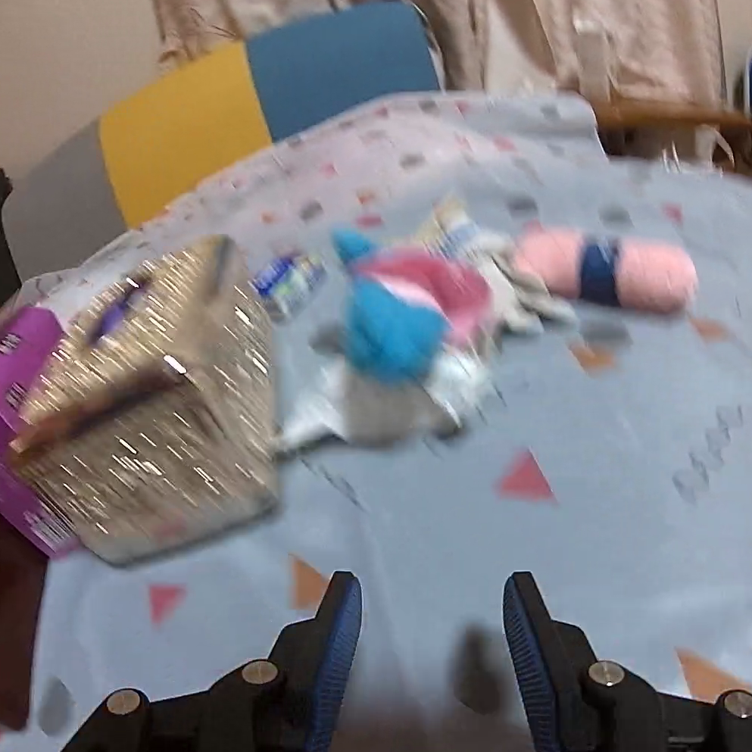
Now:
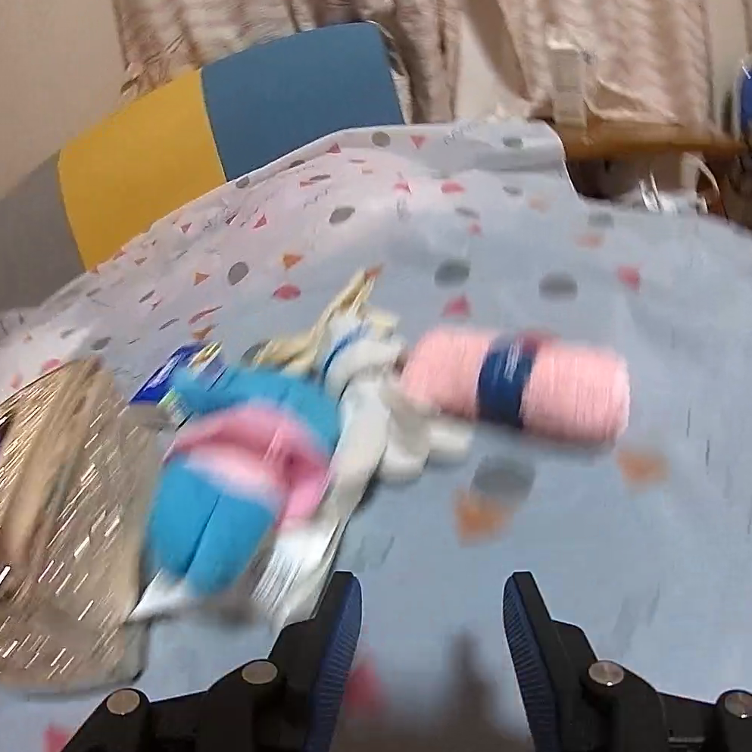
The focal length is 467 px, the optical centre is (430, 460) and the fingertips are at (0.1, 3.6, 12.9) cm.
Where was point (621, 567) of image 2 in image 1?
[710, 389]
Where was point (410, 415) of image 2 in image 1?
[525, 288]
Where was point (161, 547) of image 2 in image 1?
[357, 337]
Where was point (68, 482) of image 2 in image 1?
[227, 310]
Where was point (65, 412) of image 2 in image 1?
[214, 262]
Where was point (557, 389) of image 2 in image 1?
[643, 268]
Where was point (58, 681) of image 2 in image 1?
[186, 519]
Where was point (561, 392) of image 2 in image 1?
[646, 270]
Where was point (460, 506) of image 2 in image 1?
[577, 351]
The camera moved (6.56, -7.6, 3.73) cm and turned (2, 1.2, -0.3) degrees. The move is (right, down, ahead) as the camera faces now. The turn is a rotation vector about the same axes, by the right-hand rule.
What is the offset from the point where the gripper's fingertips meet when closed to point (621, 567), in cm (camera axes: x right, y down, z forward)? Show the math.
Same point in image 1: (710, 389)
Lens distortion: too large to triangulate
Depth by eye ≈ 18.5 cm
Right of the camera ≈ 8.2 cm
Down from the camera ≈ 4.6 cm
From the fingertips = (right, down, depth) - fingertips = (8.2, 4.6, 18.5) - (0.1, 3.6, 12.9) = (8.1, 1.0, 5.6) cm
Would closing now pinch that exact spot? no
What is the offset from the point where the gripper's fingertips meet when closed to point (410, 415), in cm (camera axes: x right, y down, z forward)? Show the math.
Same point in image 1: (525, 288)
Lens distortion: too large to triangulate
Depth by eye ≈ 25.0 cm
Right of the camera = (x - centre x) × depth / focal length = (410 - 430) × 25.0 / 467 = -1.1 cm
Down from the camera = (y - centre y) × depth / focal length = (415 - 460) × 25.0 / 467 = -2.4 cm
From the fingertips = (right, down, depth) - fingertips = (-1.1, -2.4, 25.0) - (0.1, 3.6, 12.9) = (-1.2, -6.0, 12.1) cm
Would closing now pinch that exact spot? no
